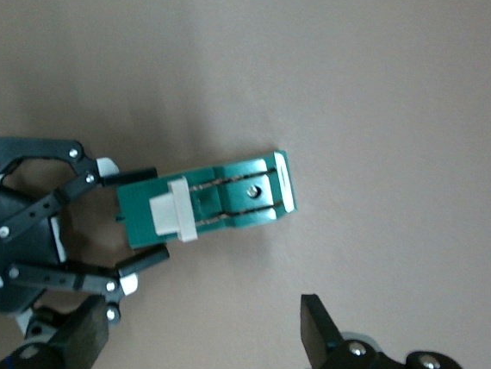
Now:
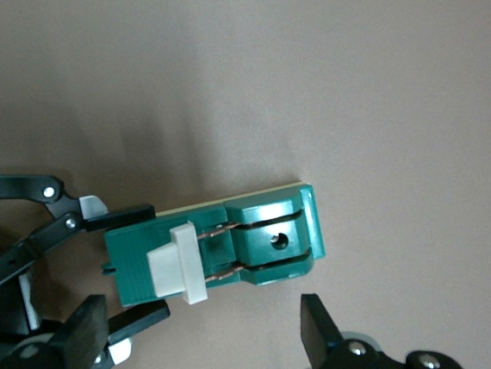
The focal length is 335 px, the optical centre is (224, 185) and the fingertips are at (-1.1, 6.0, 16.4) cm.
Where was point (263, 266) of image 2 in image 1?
[242, 213]
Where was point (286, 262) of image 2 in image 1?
[260, 210]
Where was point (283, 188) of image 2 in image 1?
[263, 154]
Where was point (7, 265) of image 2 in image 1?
[42, 208]
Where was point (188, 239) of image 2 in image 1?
[181, 189]
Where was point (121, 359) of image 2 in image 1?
[129, 291]
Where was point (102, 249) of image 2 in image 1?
[115, 201]
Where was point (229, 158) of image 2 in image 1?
[219, 130]
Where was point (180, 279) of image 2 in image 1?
[175, 222]
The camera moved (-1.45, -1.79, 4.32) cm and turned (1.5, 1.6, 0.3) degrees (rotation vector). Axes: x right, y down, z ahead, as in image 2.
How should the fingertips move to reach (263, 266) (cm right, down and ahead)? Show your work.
Match in image 1: (242, 213)
Lens distortion: small
With the camera's turn undone = (242, 213) rotated by (-1.5, -1.6, -0.3) degrees = (233, 222)
Disparity in y = 222 - 266 = -44 px
Pixels from centre = 222 - 185 = 37 px
Depth = (focal length * move down - pixels from centre * move ahead) / disparity = (335 * (-1.79) - 37 * 4.32) / (-44) = (-599.65 - 159.84) / (-44) = -759.49 / (-44) = 17.3 cm
Right of the camera = (x - centre x) * depth / focal length = (263 - 224) * 17.3 / 335 = 2.0 cm
Down from the camera = (y - centre y) * depth / focal length = (266 - 185) * 17.3 / 335 = 4.2 cm
Offset = (right, down, depth) - fingertips = (2.0, 4.2, 17.3) - (-1.1, 6.0, 16.4) = (3.1, -1.8, 0.9) cm
Is that point where the fingertips would close? maybe
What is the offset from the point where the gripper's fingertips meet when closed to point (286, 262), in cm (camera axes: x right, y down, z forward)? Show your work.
Match in image 1: (260, 210)
Lens distortion: small
With the camera's turn undone = (260, 210) rotated by (-1.5, -1.6, -0.3) degrees = (251, 219)
Disparity in y = 219 - 262 = -43 px
Pixels from centre = 219 - 185 = 34 px
Depth = (focal length * move down - pixels from centre * move ahead) / disparity = (335 * (-1.79) - 34 * 4.32) / (-43) = (-599.65 - 146.88) / (-43) = -746.53 / (-43) = 17.4 cm
Right of the camera = (x - centre x) * depth / focal length = (286 - 224) * 17.4 / 335 = 3.2 cm
Down from the camera = (y - centre y) * depth / focal length = (262 - 185) * 17.4 / 335 = 4.0 cm
Offset = (right, down, depth) - fingertips = (3.2, 4.0, 17.4) - (-1.1, 6.0, 16.4) = (4.3, -2.0, 1.0) cm
Is that point where the fingertips would close? maybe
